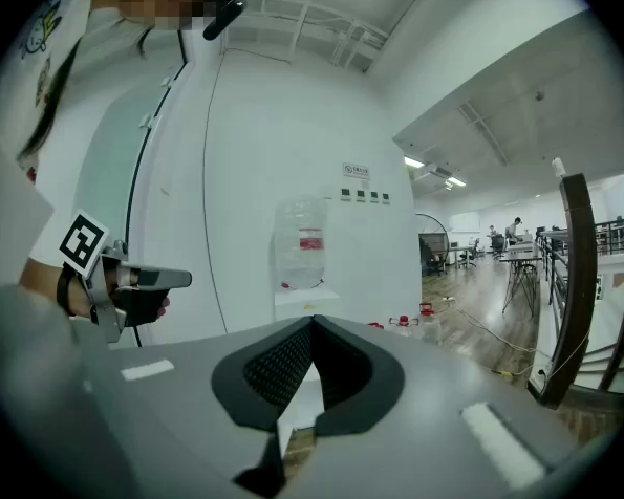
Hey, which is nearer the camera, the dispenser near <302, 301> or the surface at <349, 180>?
The dispenser near <302, 301> is the nearer one.
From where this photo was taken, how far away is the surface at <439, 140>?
About 222.9 centimeters.
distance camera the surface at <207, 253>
It's 79.5 centimeters away.
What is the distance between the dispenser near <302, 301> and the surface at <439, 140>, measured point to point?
Best guess: 387.5 centimeters.
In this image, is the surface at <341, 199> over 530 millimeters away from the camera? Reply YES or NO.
YES
